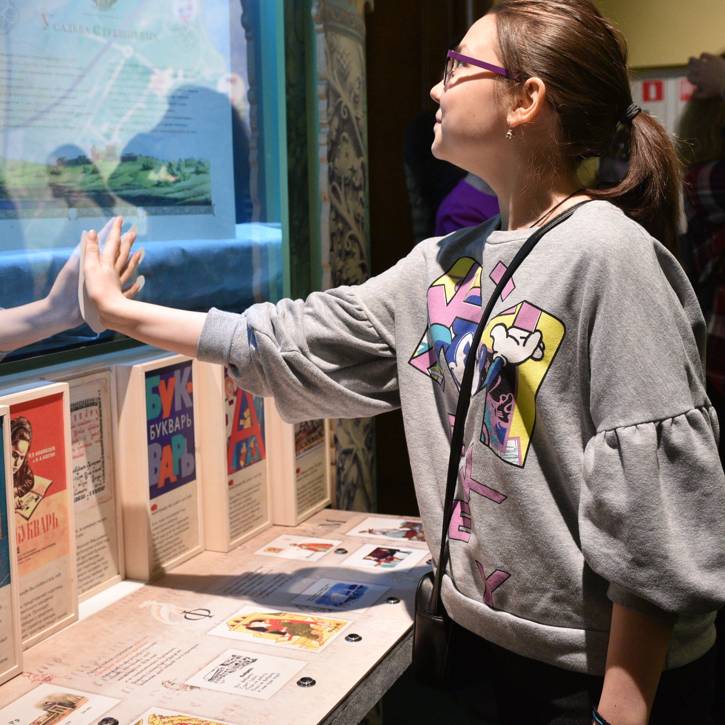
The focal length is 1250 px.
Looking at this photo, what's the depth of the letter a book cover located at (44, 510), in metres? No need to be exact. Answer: Approx. 1.31 m
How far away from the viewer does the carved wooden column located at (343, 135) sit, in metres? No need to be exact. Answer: Approx. 1.84 m
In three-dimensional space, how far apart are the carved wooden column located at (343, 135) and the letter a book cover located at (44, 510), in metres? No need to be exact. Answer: Approx. 0.77 m
